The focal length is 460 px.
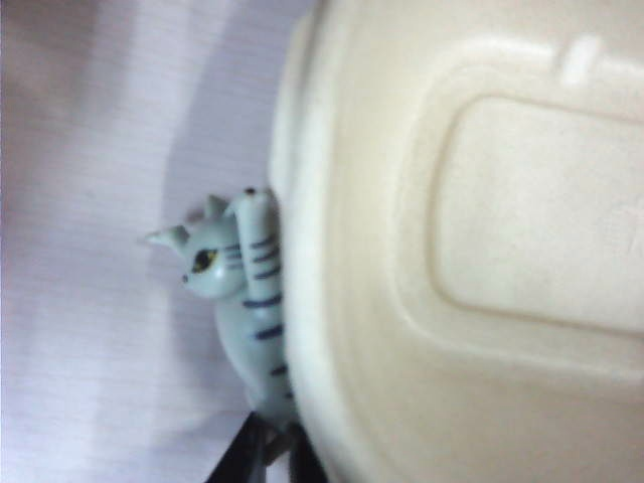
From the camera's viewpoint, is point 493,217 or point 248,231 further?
point 493,217

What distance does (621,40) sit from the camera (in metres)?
0.105

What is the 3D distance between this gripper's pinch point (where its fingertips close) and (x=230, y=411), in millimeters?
15

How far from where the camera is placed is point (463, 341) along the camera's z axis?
0.335 feet

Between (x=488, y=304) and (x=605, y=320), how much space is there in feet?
0.089

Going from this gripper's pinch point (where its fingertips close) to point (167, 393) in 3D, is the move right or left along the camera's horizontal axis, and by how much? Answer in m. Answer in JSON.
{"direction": "left", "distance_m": 0.027}

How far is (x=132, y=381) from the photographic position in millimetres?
101

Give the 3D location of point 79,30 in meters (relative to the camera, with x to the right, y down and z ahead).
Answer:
(-0.054, -0.046, 0.100)

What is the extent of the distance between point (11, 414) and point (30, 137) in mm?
60

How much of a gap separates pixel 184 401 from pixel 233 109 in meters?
0.066

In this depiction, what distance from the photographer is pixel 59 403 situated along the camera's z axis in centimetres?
10.0

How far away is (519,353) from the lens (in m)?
0.103

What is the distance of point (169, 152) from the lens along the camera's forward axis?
0.334 ft

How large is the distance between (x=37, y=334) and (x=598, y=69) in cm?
14.0

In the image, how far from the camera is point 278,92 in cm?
10.3

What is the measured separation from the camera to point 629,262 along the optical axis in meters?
0.107

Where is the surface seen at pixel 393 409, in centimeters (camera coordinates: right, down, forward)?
(1.4, 3.6, 9.8)

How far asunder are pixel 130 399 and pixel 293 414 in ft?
0.124

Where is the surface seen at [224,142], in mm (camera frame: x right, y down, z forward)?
(-23, -22, 102)

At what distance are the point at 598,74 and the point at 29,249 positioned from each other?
135 millimetres

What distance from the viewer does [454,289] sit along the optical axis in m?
0.106

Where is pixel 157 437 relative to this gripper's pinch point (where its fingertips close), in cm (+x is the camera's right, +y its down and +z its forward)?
(-2.9, 0.6, 0.6)
